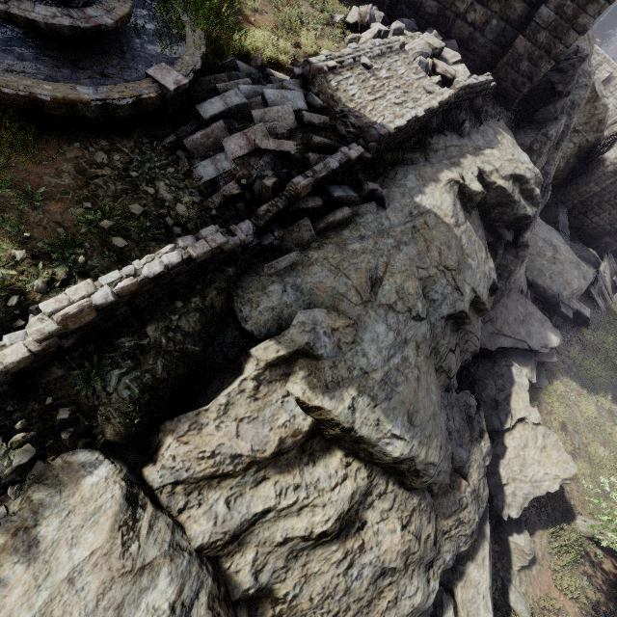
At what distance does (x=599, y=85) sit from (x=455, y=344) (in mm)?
21277

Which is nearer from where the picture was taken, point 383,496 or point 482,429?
point 383,496

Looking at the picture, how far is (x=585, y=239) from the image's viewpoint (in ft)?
78.4

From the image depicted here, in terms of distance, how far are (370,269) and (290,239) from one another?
1403 mm

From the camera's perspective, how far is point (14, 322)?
2.97 meters

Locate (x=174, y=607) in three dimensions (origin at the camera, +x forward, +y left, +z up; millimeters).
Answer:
(2980, 1299, -2892)

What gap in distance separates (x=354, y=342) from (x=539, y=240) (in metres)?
19.1

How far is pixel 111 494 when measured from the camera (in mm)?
3021

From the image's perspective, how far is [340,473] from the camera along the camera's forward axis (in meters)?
4.50

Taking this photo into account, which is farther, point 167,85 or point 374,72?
point 374,72

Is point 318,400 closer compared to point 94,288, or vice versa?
point 94,288

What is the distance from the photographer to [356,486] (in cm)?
460

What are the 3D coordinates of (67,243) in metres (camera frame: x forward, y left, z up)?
(3.54, 2.76, 0.75)

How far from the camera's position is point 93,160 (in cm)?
410

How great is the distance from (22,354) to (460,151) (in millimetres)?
9563

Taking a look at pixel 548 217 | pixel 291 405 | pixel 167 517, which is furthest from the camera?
pixel 548 217

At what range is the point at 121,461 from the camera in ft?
11.0

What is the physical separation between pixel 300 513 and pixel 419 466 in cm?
203

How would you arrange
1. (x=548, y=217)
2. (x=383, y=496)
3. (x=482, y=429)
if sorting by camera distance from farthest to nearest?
1. (x=548, y=217)
2. (x=482, y=429)
3. (x=383, y=496)

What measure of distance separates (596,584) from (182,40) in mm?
19382

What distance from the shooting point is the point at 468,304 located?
6281 mm

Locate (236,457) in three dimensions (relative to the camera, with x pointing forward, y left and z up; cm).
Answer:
(370, 86, -179)

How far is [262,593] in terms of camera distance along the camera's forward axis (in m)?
3.93
